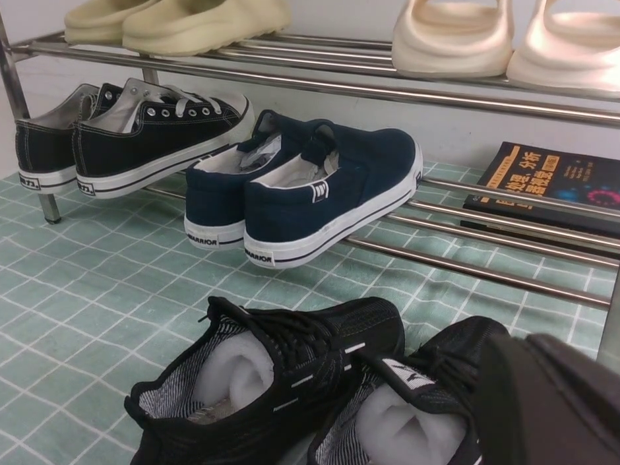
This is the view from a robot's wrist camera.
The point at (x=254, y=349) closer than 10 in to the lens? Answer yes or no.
No

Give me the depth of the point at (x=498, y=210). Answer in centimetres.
I'd estimate 78 cm.

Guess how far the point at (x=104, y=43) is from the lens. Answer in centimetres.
I'd estimate 67 cm.

